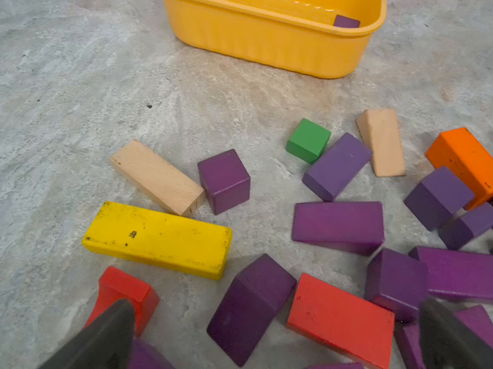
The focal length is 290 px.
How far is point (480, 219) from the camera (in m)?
0.206
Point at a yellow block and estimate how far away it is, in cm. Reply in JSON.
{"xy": [168, 241], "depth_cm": 19.0}
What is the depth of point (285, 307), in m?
0.187
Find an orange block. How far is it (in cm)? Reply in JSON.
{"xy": [337, 319], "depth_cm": 17.3}
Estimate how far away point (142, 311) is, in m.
0.160
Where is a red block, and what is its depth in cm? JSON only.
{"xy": [118, 284], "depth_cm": 16.0}
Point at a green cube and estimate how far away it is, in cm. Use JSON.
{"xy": [308, 141], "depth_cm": 25.2}
